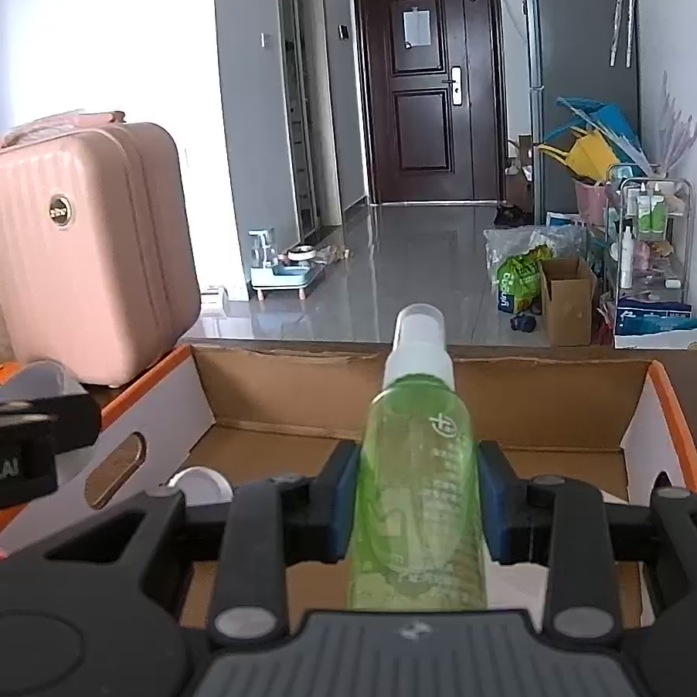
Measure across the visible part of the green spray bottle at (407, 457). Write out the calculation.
Physical span ≈ 2.7 cm
Opposite edges: (359, 457), (477, 457)
Span in pixels = 477 - 359 = 118 px
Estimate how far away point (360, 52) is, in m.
4.411
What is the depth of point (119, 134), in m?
0.438
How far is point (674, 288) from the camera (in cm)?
188.1
